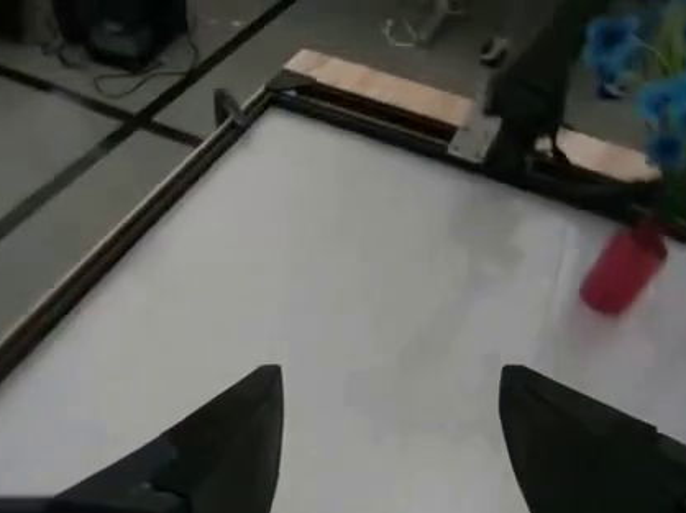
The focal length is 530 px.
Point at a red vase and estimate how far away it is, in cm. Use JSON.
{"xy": [632, 256], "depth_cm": 57.5}
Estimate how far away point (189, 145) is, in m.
2.150
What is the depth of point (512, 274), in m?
0.657
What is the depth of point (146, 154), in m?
2.089
